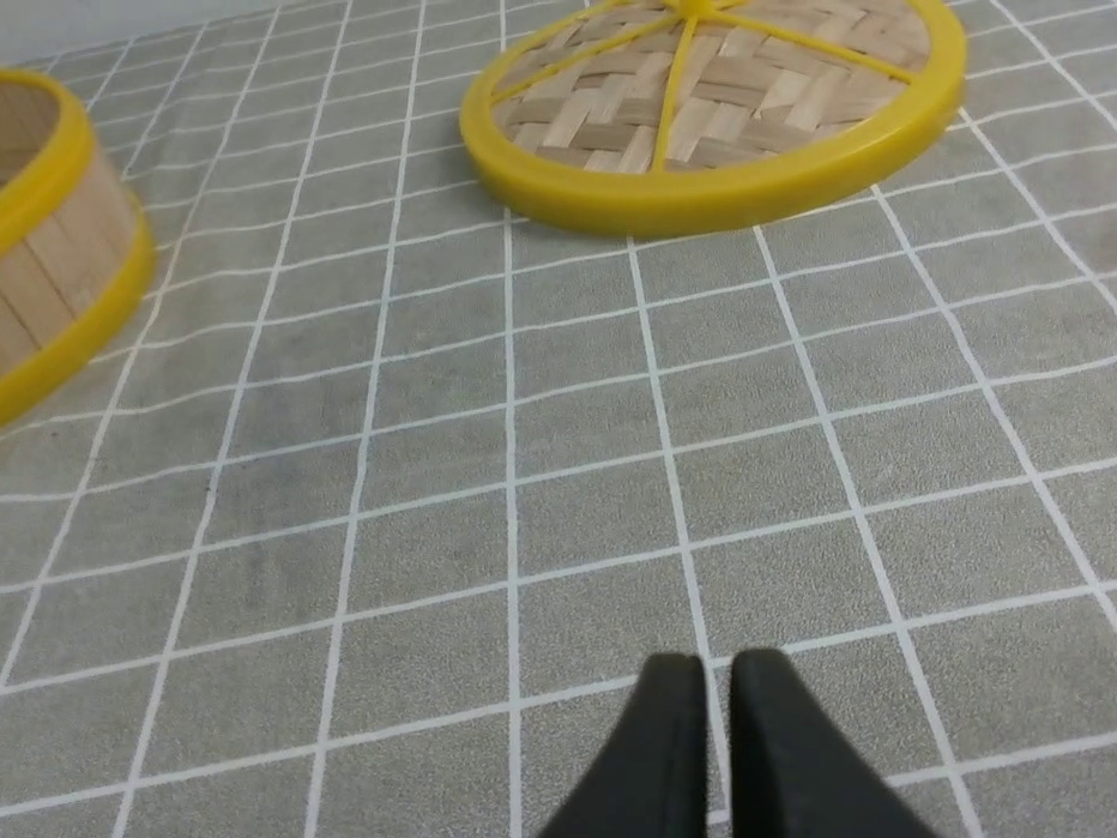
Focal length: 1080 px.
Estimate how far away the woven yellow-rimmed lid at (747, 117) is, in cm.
47.3
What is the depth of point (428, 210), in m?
0.471
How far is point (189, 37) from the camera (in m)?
0.699
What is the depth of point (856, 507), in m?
0.301
